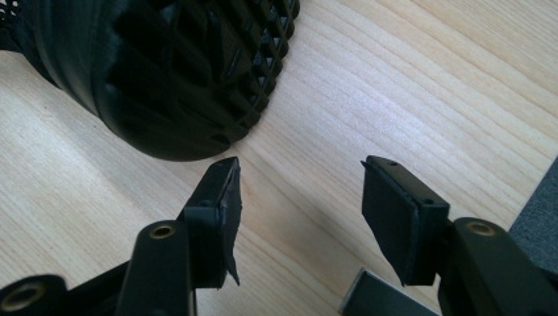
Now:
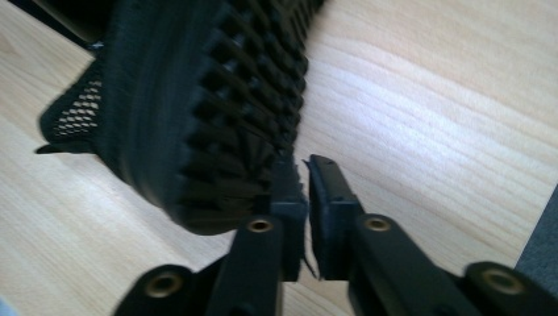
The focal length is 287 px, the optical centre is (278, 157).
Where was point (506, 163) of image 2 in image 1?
[506, 130]
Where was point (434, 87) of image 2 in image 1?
[442, 38]
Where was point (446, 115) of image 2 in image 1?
[451, 70]
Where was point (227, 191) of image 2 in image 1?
[185, 96]
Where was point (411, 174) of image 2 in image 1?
[404, 130]
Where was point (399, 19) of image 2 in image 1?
out of view
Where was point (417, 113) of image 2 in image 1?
[420, 64]
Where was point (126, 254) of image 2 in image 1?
[54, 187]
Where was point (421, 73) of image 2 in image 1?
[429, 21]
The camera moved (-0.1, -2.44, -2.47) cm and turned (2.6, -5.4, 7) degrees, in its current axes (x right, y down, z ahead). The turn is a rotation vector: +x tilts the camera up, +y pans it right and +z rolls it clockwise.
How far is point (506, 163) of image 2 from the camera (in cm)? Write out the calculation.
Same point in image 1: (506, 130)
Lens distortion: small
Corrected for the turn = (506, 130) rotated by (-2.6, 5.4, -7) degrees = (547, 110)
Disparity in y = 110 - 163 = -53 px
Pixels from centre = 110 - 157 = -47 px
Depth = (focal length * move down - pixels from centre * move ahead) / disparity = (287 * (-2.44) - (-47) * (-2.47)) / (-53) = (-700.28 - 116.09) / (-53) = -816.37 / (-53) = 15.4 cm
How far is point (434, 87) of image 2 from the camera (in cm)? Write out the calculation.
Same point in image 1: (442, 38)
Lens distortion: small
Corrected for the turn = (442, 38) rotated by (-2.6, 5.4, -7) degrees = (460, 25)
Disparity in y = 25 - 87 = -62 px
Pixels from centre = 25 - 157 = -132 px
Depth = (focal length * move down - pixels from centre * move ahead) / disparity = (287 * (-2.44) - (-132) * (-2.47)) / (-62) = (-700.28 - 326.04) / (-62) = -1026.32 / (-62) = 16.6 cm
